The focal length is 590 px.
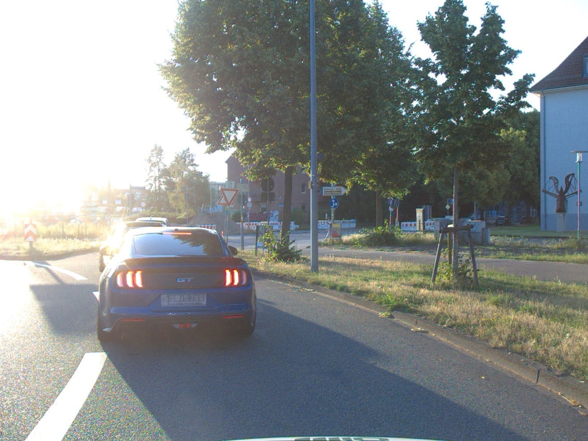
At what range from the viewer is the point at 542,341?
680 cm

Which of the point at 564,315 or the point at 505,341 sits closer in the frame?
the point at 505,341

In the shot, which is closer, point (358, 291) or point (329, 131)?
point (358, 291)

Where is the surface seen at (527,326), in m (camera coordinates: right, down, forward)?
(3.08, 1.33, 7.77)

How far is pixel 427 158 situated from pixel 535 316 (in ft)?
14.8

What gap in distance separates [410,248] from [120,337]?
20.5 meters

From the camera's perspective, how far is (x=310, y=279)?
44.4ft

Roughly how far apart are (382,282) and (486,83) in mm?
4311

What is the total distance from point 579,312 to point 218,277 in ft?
18.9

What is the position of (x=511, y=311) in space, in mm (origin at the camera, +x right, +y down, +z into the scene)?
(3353, 1340, 9092)

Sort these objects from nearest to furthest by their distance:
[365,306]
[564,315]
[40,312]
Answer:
[564,315] → [40,312] → [365,306]

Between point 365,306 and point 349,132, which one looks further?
point 349,132

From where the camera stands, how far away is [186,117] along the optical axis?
2283cm

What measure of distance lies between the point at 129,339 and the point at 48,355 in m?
0.94

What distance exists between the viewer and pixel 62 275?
1615 centimetres

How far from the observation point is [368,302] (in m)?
10.5

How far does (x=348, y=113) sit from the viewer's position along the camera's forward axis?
65.9 ft

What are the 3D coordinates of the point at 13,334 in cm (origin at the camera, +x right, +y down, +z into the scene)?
(-365, 141, 784)

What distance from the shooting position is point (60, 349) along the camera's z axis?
6.91m

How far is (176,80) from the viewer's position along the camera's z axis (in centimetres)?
1915

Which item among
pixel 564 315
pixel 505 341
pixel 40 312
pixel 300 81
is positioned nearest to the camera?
pixel 505 341

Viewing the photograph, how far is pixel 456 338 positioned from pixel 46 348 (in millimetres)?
4977

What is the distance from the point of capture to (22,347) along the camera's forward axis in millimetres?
6969
